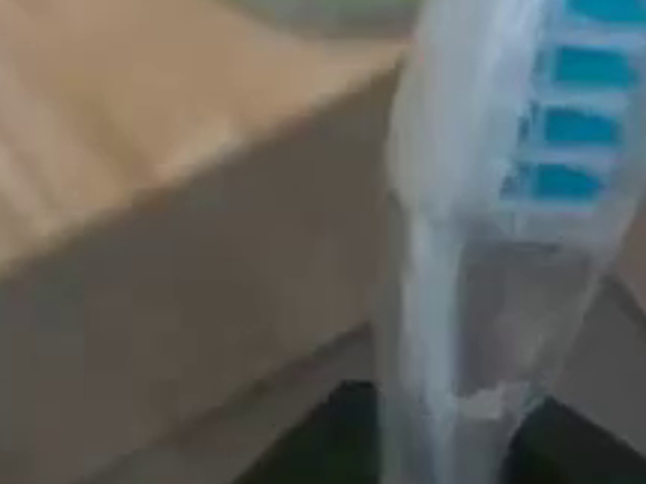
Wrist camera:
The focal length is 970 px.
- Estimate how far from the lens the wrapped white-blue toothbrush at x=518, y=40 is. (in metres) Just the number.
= 0.09
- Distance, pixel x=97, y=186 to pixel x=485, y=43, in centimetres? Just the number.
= 17
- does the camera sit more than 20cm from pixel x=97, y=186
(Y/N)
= Y.
